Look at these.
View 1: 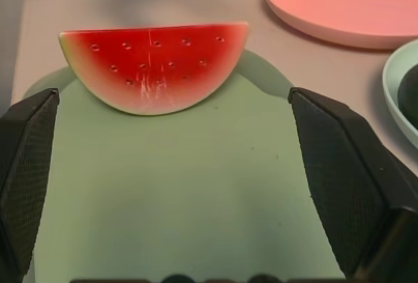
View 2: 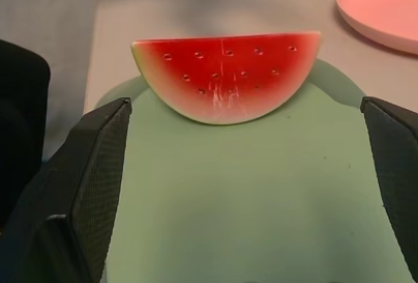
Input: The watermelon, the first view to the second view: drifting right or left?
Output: right
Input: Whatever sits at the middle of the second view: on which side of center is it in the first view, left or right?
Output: left
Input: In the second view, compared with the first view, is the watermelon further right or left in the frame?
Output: right
